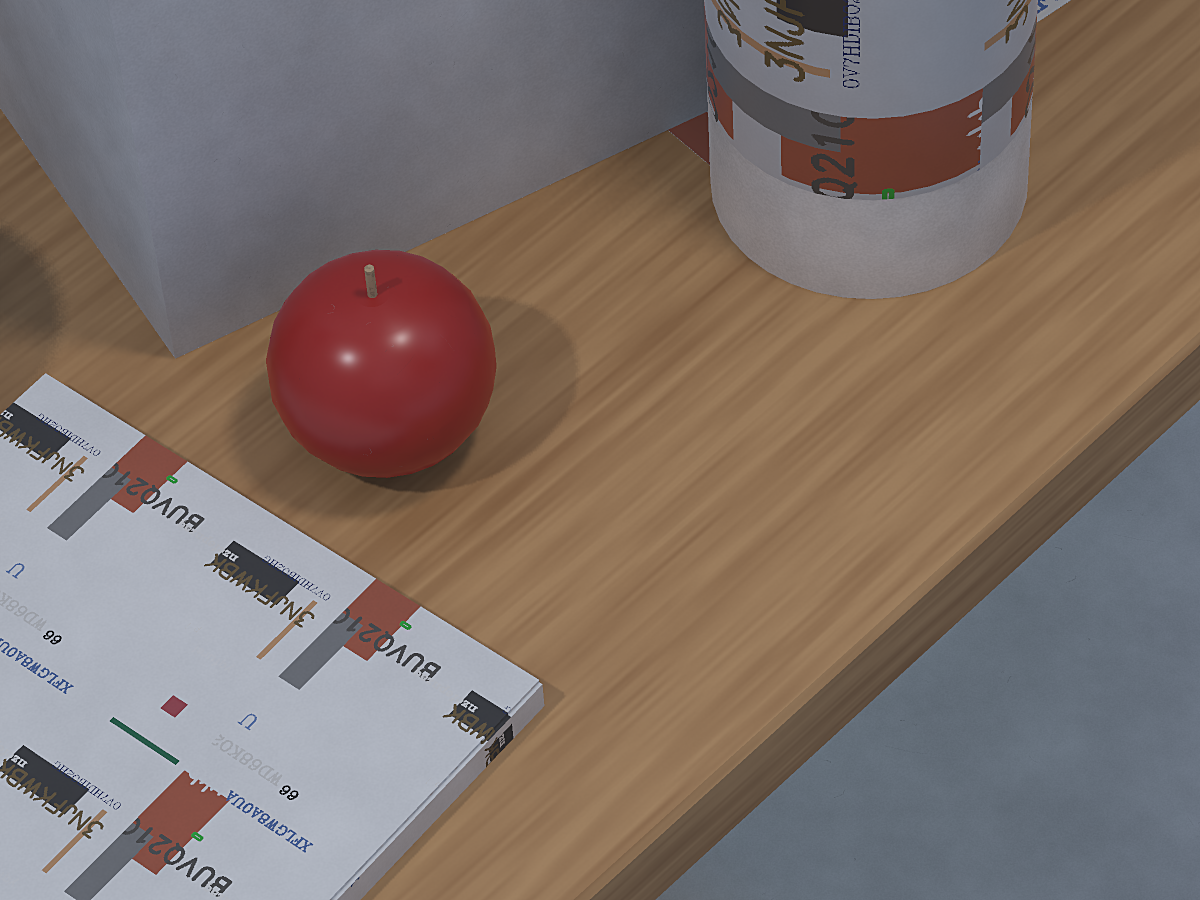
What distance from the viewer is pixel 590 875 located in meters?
1.038

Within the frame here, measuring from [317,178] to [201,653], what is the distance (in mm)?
138

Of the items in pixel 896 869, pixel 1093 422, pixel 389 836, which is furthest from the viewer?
pixel 896 869

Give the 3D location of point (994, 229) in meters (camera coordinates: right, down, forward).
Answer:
(0.107, -0.060, 1.150)

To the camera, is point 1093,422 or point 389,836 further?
point 1093,422

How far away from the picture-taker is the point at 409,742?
1.052m

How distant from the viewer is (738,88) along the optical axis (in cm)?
111.2

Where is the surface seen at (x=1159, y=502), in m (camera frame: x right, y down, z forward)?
(0.261, 0.024, 1.977)

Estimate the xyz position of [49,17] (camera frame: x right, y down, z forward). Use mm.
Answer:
(-143, -113, 1104)

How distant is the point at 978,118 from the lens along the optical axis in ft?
3.633

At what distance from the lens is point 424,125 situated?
1.136m

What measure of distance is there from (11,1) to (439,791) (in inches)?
9.96

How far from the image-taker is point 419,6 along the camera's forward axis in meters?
1.102

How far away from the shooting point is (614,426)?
1126 millimetres

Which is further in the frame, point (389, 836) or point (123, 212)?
point (123, 212)

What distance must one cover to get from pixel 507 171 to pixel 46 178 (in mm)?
132

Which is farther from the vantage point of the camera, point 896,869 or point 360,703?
point 896,869

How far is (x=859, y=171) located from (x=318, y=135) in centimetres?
14.2

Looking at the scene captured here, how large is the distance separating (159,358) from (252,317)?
0.091 ft

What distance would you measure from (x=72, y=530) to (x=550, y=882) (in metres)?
0.163

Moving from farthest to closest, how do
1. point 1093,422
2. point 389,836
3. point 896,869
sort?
1. point 896,869
2. point 1093,422
3. point 389,836

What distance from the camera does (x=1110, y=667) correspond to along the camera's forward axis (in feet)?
6.298

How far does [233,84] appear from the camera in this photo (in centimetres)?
108.5
